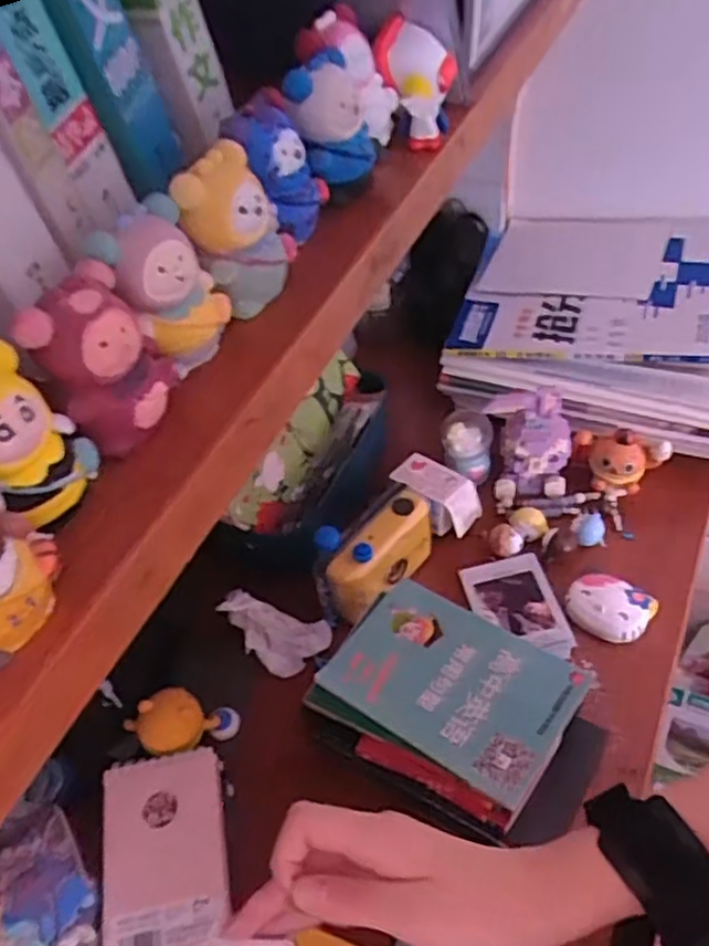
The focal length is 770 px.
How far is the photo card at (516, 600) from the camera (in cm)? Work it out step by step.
Endpoints: (516, 555), (565, 659)
Actual span ≈ 9.1 cm
Span in the image = √((565 − 516)² + (659 − 555)²) = 115 px
Distance from the camera = focal length × actual span ÷ span in the image = 770 × 9.1 ÷ 115 = 60.9 cm
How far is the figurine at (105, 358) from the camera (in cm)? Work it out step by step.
Endpoints: (50, 290), (153, 429)
Actual span ≈ 5.3 cm
Span in the image = √((153 − 50)² + (429 − 290)²) = 173 px
Distance from the camera = focal length × actual span ÷ span in the image = 770 × 5.3 ÷ 173 = 23.6 cm
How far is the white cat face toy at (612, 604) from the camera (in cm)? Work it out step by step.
Endpoints: (568, 587), (647, 628)
Actual span ≈ 6.9 cm
Span in the image = √((647 − 568)² + (628 − 587)²) = 89 px
Distance from the camera = focal length × actual span ÷ span in the image = 770 × 6.9 ÷ 89 = 59.7 cm
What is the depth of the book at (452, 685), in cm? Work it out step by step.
Endpoints: (347, 636), (556, 750)
Actual span ≈ 14.8 cm
Span in the image = √((556 − 347)² + (750 − 636)²) = 238 px
Distance from the camera = focal length × actual span ÷ span in the image = 770 × 14.8 ÷ 238 = 47.9 cm
